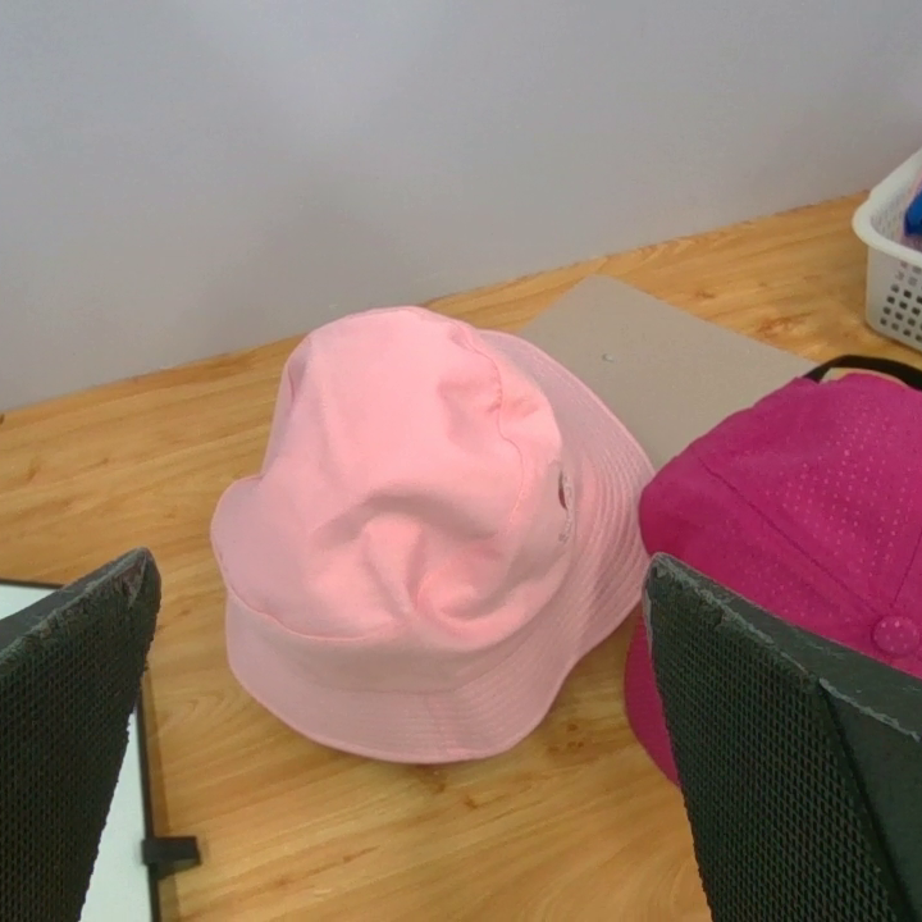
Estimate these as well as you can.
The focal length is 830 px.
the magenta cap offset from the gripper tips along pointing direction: 9.8 cm.
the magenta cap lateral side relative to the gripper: Right.
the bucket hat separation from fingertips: 19.5 cm.
